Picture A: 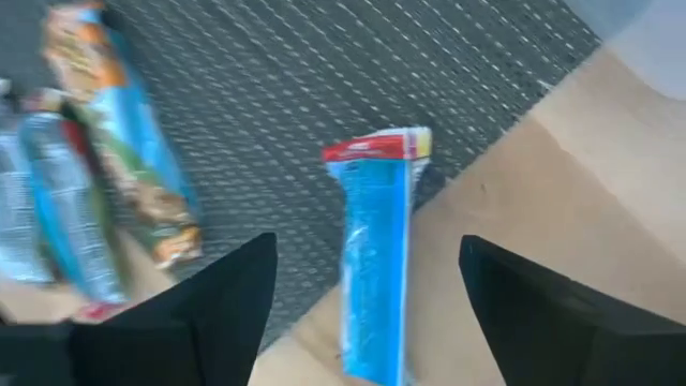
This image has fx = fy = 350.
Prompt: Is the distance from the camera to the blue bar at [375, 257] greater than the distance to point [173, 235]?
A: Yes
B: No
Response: B

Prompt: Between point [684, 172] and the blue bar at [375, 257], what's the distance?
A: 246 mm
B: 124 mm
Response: B

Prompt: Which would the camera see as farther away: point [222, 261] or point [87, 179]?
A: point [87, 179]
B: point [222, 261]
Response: A

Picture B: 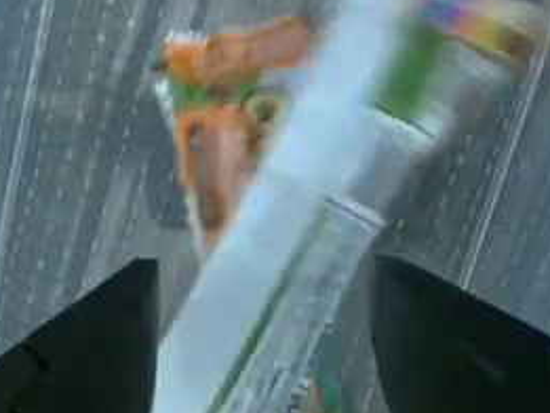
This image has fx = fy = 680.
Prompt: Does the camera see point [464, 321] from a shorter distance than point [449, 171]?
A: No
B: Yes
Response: B

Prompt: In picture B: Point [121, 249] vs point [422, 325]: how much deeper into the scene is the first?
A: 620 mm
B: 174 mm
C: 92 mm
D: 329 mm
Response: C

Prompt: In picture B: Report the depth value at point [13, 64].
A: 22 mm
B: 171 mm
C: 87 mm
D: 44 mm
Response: B

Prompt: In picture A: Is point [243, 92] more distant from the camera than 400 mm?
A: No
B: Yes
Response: A

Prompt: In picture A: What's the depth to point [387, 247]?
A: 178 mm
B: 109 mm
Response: B

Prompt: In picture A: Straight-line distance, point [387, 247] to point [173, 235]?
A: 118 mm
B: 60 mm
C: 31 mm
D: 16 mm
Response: A

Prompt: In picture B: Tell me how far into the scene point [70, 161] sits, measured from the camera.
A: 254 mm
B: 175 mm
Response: B

